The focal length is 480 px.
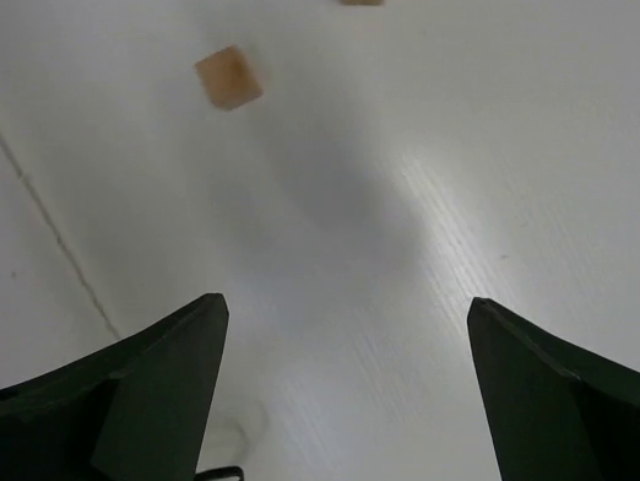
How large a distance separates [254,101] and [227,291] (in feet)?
0.46

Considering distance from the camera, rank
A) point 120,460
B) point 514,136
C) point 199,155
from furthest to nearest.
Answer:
point 199,155 > point 514,136 > point 120,460

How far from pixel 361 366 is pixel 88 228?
22.7cm

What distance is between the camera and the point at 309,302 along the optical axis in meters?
0.36

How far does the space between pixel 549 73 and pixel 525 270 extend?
0.14 meters

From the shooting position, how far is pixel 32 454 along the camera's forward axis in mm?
65

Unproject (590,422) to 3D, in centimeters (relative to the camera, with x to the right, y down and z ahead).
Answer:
(4.4, 3.0, 7.5)

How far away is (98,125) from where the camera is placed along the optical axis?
14.26 inches

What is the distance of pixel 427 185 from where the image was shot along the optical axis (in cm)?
33.9

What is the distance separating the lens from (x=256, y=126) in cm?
35.0

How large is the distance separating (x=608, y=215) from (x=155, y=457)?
1.089 ft

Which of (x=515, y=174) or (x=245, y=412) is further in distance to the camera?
(x=245, y=412)

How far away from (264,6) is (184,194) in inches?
5.70

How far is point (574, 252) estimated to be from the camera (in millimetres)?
331

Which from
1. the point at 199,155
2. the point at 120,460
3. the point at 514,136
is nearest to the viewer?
the point at 120,460

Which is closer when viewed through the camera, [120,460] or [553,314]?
[120,460]

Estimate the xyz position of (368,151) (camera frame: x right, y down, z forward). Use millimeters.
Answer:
(35, -63, 342)

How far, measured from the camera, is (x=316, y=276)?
35.4 centimetres

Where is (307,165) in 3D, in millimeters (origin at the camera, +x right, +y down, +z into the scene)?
(-9, -54, 348)

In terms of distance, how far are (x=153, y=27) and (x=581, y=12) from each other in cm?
29.9

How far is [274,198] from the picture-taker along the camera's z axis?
35.3 cm

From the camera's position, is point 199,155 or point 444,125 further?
point 199,155

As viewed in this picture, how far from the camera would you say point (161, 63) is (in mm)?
353
